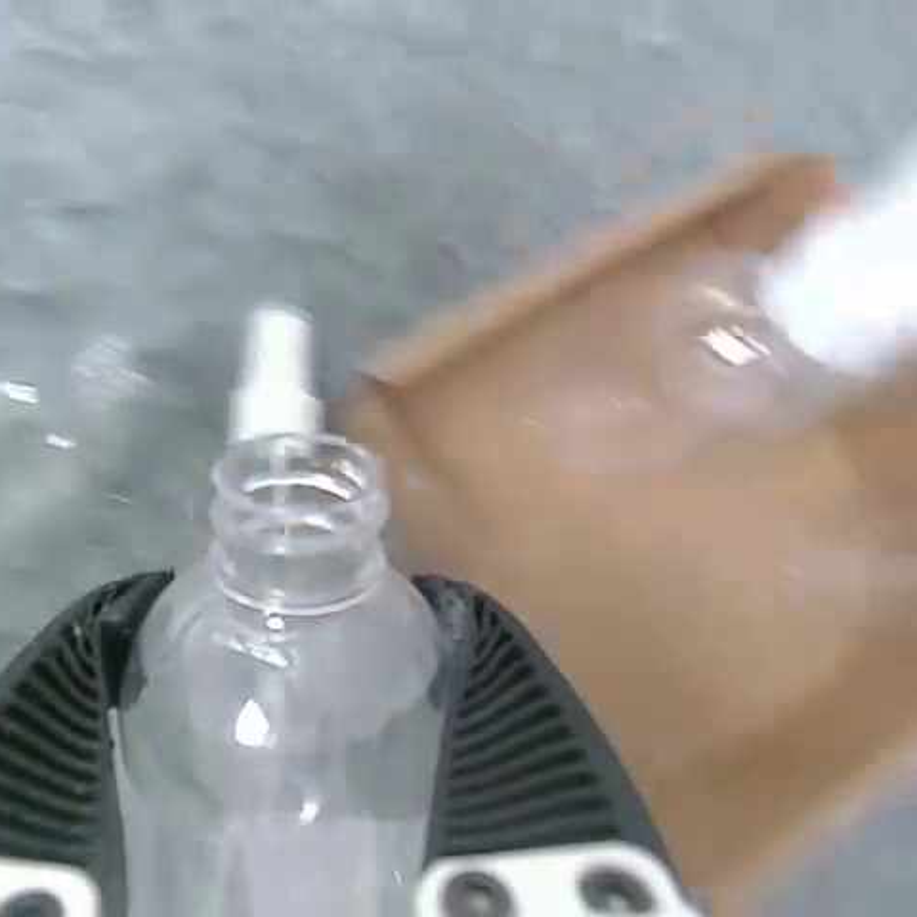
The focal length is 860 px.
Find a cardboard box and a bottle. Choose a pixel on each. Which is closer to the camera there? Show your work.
Cardboard box: at (707, 600), depth: about 27.5 cm
Bottle: at (283, 705), depth: about 10.9 cm
Depths: 10.9 < 27.5
Closer: bottle
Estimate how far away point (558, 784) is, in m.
0.089
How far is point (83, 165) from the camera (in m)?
0.263
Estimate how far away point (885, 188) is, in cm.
14.4
